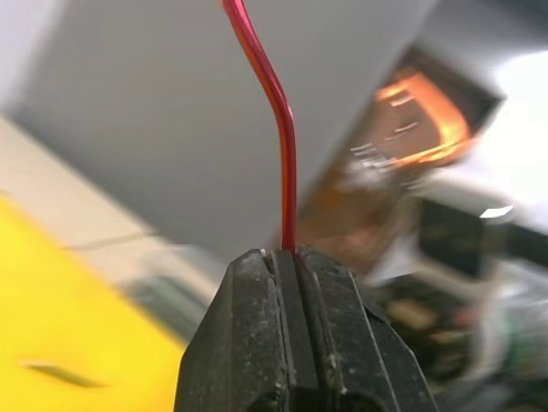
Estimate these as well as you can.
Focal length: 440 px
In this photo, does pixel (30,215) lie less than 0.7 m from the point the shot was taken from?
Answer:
Yep
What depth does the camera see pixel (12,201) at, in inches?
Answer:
19.0
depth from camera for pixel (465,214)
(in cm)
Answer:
20.6
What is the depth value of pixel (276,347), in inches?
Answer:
2.4
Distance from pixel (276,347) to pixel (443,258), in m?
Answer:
0.172
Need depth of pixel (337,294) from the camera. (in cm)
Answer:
7.1
